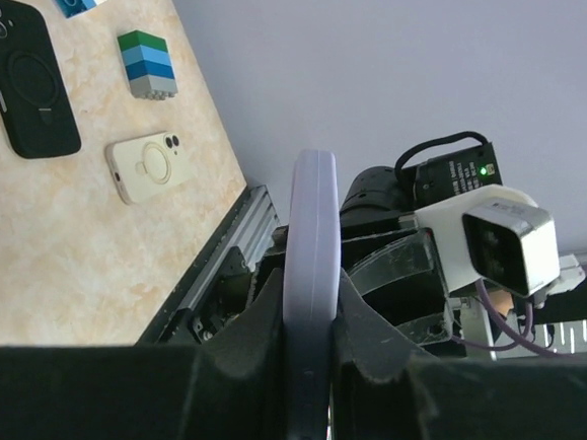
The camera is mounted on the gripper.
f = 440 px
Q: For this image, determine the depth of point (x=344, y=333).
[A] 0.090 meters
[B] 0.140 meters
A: [A]
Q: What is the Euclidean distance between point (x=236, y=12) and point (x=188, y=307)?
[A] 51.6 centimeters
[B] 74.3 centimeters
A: [A]
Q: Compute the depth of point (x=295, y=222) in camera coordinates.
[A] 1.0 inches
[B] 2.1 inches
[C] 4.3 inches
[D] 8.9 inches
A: [C]
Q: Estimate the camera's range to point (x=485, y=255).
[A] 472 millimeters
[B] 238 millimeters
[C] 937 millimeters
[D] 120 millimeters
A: [B]
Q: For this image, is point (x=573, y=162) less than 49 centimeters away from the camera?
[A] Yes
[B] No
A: [B]
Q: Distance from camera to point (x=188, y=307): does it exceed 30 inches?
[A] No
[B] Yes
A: [A]
